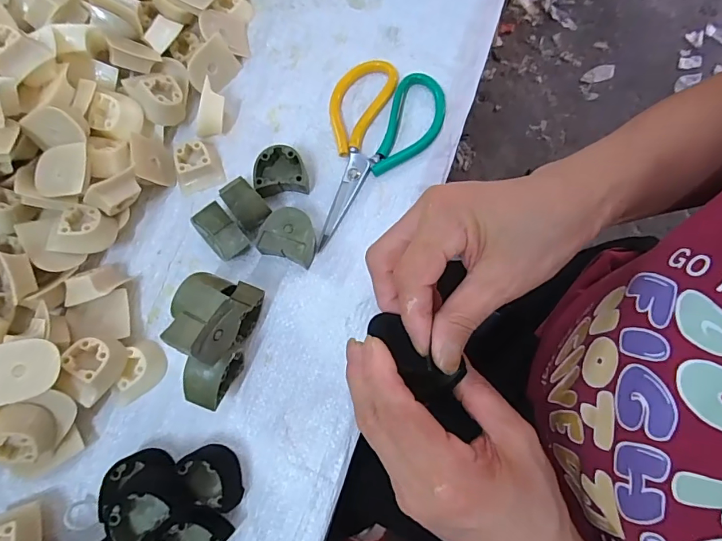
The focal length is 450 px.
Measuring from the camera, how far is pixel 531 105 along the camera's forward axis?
3.967ft

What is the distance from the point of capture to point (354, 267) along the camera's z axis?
384 millimetres

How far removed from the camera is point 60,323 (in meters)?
0.365

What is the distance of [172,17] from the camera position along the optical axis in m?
0.433

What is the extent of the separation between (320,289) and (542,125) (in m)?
1.032

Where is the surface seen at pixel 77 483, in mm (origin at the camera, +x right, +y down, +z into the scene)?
(-221, 166, 350)

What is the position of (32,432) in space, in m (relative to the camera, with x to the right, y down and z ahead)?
(-0.227, 0.113, 0.312)

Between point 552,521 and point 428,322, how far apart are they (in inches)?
4.37

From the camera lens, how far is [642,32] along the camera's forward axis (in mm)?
1266

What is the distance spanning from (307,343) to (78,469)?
0.661 ft

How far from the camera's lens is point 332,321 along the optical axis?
37.6cm

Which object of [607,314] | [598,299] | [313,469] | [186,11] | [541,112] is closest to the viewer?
[607,314]

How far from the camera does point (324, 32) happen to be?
1.495 feet

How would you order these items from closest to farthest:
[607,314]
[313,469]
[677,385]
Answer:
[677,385], [607,314], [313,469]

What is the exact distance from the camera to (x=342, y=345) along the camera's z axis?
0.368 metres

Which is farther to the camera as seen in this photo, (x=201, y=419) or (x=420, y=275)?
(x=201, y=419)

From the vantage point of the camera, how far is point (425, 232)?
0.720ft

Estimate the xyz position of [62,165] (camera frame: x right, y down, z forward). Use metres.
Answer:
(-0.236, -0.082, 0.356)

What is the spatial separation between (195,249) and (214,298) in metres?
0.113

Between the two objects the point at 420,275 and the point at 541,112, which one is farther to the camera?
the point at 541,112

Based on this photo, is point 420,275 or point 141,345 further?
point 141,345

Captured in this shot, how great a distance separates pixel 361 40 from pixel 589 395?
1.260ft

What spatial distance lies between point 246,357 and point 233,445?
0.068 metres
